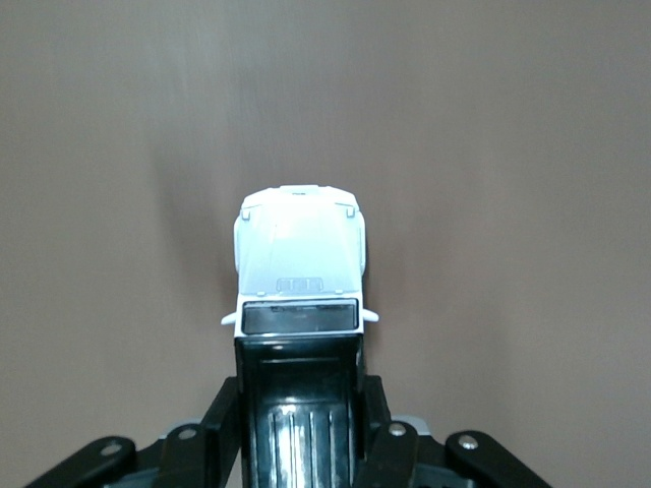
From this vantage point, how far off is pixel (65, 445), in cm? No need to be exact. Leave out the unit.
18
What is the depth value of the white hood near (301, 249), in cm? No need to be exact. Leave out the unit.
15
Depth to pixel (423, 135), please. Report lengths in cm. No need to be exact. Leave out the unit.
18
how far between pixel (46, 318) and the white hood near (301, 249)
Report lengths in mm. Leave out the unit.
122
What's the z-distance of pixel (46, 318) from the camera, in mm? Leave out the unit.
173
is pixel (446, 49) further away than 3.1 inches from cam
yes
